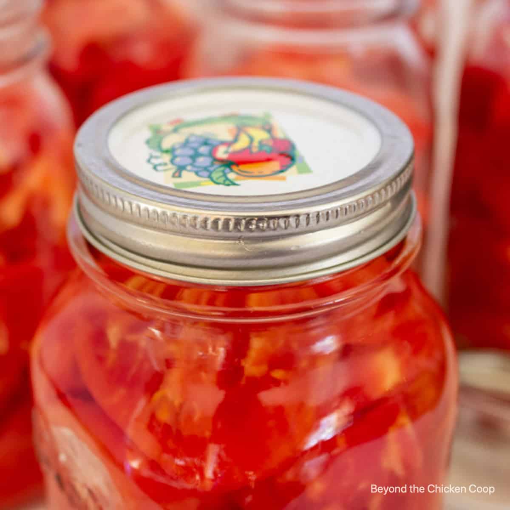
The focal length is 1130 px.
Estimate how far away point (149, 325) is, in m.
0.24
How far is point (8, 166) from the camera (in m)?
0.30
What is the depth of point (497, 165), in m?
0.33
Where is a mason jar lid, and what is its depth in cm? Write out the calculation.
Pixel: (243, 179)
Opposite edges: (80, 179), (409, 182)
Span in the image = sqrt((409 - 80)^2 + (182 - 179)^2) = 329 px
Physical span: about 7.0 cm
Depth = focal length * physical span / span in the image = 1130 * 7.0 / 329 = 24.0 cm
